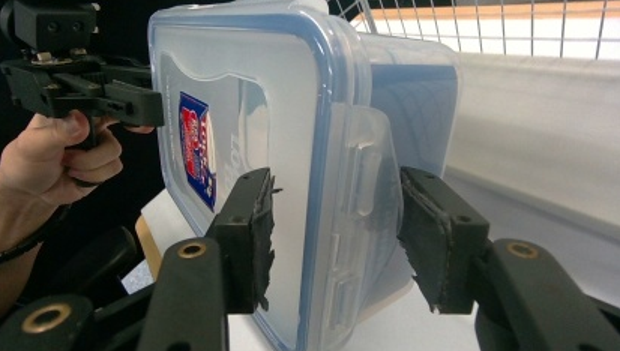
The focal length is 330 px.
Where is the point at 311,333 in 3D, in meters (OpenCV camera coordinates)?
(0.000, 0.047, 0.096)

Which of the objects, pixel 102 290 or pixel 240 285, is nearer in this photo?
pixel 240 285

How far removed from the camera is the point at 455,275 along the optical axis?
73 millimetres

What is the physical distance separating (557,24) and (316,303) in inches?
16.13

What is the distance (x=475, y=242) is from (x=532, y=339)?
25 millimetres

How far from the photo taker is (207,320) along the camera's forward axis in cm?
4.9

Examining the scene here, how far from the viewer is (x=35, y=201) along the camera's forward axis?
30.0 centimetres

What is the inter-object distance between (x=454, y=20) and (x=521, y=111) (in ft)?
0.690

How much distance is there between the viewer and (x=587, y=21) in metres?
0.329

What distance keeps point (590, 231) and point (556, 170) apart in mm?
47

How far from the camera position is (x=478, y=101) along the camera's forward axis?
12.42 inches

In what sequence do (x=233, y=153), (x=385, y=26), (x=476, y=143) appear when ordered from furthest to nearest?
(x=385, y=26) → (x=476, y=143) → (x=233, y=153)

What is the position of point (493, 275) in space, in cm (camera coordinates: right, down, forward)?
(3.7, 2.0, 6.5)

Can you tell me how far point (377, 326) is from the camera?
24.3 centimetres

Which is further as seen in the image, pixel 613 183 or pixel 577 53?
pixel 577 53

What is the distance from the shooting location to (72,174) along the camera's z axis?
0.953ft

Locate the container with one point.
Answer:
(290, 108)

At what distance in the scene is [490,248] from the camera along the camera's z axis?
0.069 m
